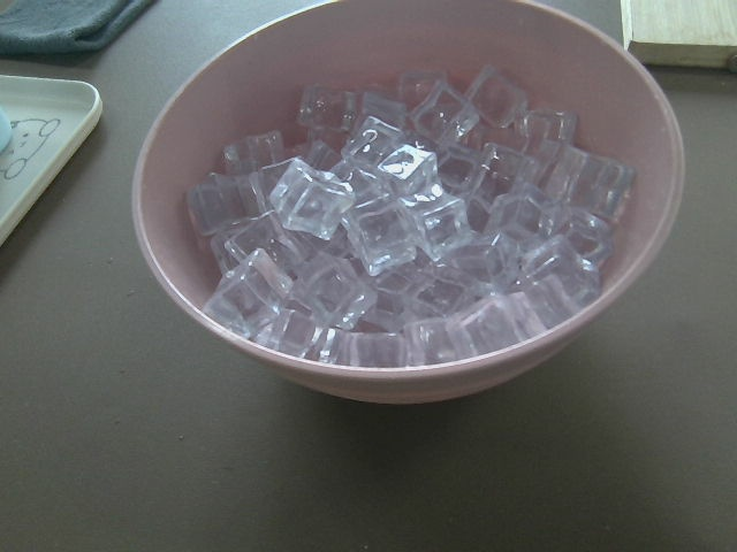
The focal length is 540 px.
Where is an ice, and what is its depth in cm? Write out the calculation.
Location: (311, 200)
Opposite edges: (278, 181), (339, 221)
Span in the image = √((339 - 278)² + (221 - 181)²) = 73 px
Physical span ≈ 3.2 cm
Distance from the camera = focal length · physical span / span in the image = 540 · 3.2 / 73 = 23.7 cm
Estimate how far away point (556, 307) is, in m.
0.179
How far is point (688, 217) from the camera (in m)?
0.284
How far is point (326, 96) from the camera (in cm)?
26.5
